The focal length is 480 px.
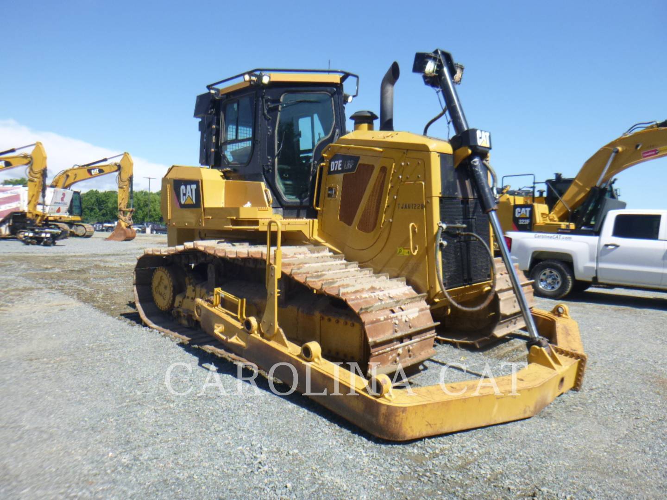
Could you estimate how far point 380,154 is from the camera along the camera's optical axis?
4426mm

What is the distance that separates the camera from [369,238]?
178 inches

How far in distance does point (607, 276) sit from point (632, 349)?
3585 millimetres

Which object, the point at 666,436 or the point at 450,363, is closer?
the point at 666,436

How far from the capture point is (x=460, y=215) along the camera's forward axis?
14.4ft

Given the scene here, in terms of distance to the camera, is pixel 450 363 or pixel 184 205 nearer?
pixel 450 363

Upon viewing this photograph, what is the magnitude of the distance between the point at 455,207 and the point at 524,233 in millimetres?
6059

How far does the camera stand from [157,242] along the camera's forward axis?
26.0m

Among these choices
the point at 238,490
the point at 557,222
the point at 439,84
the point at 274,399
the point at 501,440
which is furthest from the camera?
the point at 557,222

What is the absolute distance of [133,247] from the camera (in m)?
20.4

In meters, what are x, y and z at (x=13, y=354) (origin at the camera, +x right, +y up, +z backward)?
(-3.21, -1.05, -4.77)

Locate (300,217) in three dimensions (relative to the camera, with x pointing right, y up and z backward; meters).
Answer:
(-0.36, 0.36, -5.29)

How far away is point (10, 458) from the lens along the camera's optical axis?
276cm

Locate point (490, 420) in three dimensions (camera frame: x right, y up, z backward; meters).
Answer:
(1.04, -1.13, -3.16)

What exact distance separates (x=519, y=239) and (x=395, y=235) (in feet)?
20.3

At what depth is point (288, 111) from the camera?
206 inches

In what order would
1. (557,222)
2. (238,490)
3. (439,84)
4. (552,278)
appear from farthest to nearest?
(557,222), (552,278), (439,84), (238,490)

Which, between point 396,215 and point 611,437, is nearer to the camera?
point 611,437

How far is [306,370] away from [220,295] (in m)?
1.73

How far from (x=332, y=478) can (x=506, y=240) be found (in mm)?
7302

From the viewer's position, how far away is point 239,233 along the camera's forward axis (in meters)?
5.37

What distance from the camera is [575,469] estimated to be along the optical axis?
2775 millimetres

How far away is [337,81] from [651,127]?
342 inches
